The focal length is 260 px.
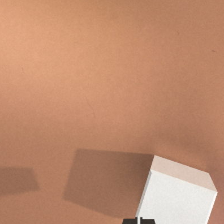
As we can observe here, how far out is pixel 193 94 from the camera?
149 millimetres

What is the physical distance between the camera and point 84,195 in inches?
6.61

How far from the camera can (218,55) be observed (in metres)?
0.144

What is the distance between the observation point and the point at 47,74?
0.169 metres

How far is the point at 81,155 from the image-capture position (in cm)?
16.7

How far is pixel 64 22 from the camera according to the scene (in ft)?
0.538

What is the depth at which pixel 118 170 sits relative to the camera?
16.2 cm

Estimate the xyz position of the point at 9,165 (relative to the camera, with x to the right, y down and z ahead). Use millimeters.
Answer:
(-66, 35, 179)

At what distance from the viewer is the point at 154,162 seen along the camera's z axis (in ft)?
0.454

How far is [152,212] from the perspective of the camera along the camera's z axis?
0.125 metres
